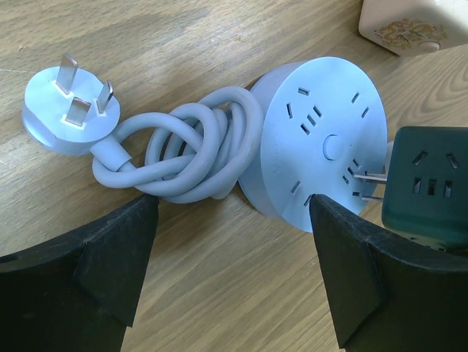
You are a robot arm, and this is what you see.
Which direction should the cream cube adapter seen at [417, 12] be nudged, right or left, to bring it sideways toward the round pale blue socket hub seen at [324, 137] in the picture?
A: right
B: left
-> B
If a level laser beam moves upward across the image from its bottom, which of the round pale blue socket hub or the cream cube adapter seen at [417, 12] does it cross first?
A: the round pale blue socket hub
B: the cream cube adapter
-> A
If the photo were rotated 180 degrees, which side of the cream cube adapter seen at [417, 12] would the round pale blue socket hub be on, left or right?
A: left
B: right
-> B
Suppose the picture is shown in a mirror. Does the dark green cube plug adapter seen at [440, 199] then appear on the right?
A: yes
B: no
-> B
